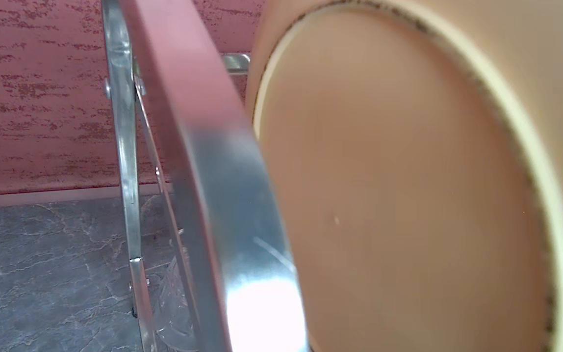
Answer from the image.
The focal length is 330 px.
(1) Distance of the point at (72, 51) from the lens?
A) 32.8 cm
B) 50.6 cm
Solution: A)
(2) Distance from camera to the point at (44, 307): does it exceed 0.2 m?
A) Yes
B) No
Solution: A)
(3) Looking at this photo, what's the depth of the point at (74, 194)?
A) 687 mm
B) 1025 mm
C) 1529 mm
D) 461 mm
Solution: D)
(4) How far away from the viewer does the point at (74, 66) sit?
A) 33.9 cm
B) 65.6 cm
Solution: A)
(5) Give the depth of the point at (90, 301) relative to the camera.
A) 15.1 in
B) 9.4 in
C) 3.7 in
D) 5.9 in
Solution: A)
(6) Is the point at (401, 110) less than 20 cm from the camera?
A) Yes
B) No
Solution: A)
